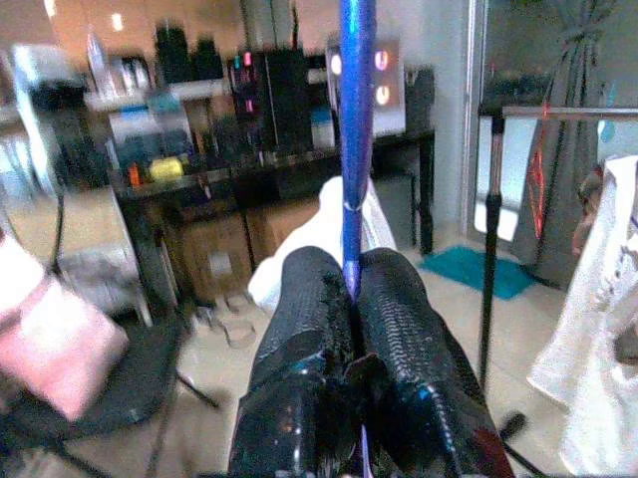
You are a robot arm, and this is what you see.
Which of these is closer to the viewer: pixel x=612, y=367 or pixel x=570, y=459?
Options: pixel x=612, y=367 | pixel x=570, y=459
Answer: pixel x=612, y=367
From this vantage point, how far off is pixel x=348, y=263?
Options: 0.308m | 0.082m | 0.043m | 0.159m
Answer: 0.082m
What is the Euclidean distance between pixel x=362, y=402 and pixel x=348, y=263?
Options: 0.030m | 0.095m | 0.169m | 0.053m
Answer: 0.030m
